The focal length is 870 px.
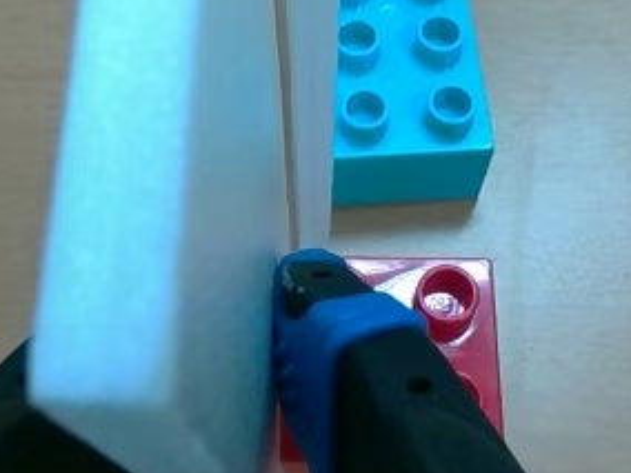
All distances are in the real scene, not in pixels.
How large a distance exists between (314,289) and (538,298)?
7.8 centimetres

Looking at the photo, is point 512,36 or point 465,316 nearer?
point 465,316

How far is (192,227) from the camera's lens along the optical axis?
6.3 centimetres

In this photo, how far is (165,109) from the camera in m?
0.062

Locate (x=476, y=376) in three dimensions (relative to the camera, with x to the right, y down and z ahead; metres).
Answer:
(0.025, 0.021, 0.132)

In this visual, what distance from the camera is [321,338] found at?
0.100 m

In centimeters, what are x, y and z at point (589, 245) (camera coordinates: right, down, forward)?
(5.6, 0.2, 17.7)

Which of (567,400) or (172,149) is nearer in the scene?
(172,149)

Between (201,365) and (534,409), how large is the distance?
112mm

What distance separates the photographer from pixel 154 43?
63 millimetres

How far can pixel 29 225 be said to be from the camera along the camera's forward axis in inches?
7.27

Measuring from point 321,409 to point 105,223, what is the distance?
5.0 cm

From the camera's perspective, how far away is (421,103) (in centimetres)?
16.9

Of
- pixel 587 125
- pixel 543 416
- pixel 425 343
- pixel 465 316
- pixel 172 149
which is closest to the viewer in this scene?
pixel 172 149

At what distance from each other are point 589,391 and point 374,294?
76mm

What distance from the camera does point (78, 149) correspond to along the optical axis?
0.199ft

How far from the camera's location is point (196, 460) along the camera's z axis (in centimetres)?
7.0

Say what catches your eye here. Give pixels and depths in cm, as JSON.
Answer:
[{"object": "red brick", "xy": [467, 323], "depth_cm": 13.5}, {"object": "small card", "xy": [163, 67], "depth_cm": 6.2}]
